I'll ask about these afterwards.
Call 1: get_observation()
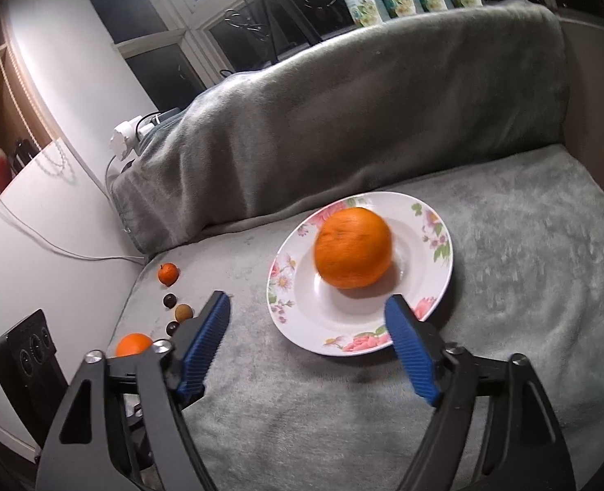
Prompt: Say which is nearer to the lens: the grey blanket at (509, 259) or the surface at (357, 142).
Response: grey blanket at (509, 259)

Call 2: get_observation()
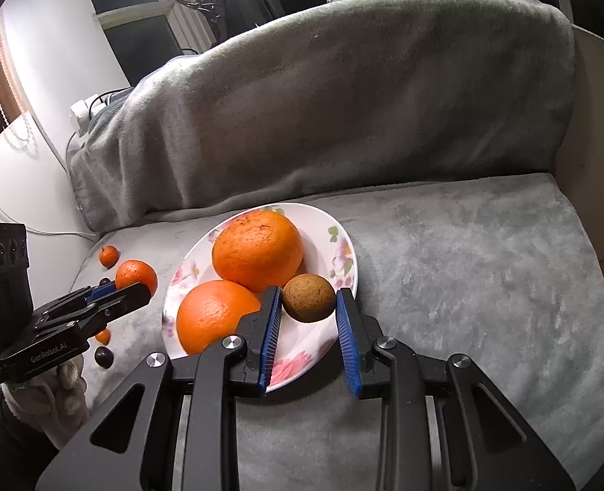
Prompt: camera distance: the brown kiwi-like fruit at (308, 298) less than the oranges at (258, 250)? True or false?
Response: True

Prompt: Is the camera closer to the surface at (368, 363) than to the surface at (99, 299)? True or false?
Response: True

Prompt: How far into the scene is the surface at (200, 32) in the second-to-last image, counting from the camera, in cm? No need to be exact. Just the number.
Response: 72

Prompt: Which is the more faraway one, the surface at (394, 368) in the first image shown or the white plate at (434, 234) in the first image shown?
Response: white plate at (434, 234) in the first image shown

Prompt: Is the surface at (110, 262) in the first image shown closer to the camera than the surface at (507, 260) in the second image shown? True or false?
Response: False

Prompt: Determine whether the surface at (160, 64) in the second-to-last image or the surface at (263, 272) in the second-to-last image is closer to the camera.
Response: surface at (263, 272) in the second-to-last image

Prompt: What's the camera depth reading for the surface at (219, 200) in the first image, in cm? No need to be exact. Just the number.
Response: 39

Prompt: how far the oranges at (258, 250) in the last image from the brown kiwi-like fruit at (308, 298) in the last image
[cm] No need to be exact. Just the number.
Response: 7

